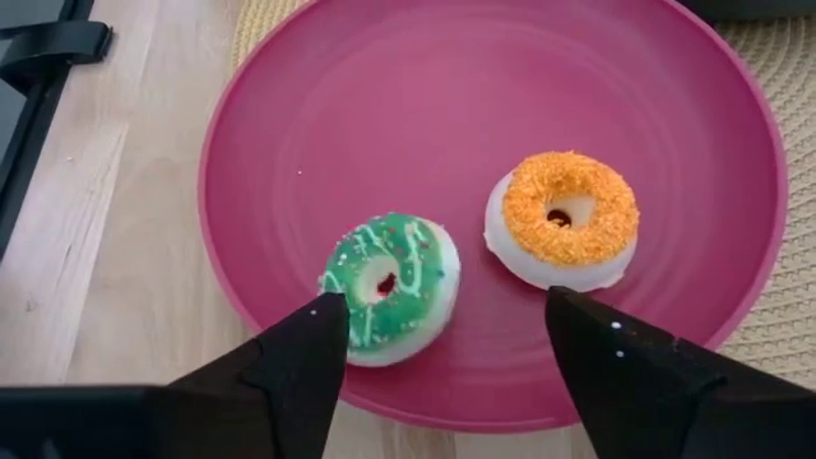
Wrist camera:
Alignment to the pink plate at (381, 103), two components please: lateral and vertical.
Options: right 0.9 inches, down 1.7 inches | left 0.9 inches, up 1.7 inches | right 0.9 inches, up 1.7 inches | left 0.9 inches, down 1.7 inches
left 0.9 inches, up 1.7 inches
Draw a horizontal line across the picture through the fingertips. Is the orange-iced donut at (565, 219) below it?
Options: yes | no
no
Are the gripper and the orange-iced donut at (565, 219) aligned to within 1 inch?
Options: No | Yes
No
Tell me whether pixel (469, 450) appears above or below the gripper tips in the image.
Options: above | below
below
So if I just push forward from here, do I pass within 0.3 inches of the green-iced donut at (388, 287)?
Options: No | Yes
No
